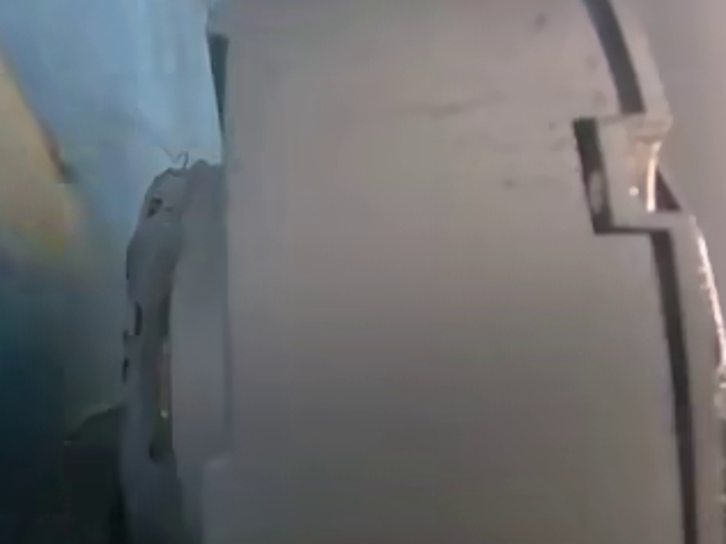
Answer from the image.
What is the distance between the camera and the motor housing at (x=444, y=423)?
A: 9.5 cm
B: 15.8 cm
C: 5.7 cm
C
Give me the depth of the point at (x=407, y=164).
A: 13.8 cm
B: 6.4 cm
B
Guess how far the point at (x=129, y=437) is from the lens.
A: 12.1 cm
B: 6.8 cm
B
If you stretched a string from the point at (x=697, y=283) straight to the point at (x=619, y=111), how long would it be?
1.4 cm
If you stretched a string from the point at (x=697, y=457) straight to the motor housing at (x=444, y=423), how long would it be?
1.7 cm
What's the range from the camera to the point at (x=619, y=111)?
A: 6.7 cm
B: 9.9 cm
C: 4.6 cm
A
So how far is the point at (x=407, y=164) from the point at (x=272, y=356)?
1.7 cm
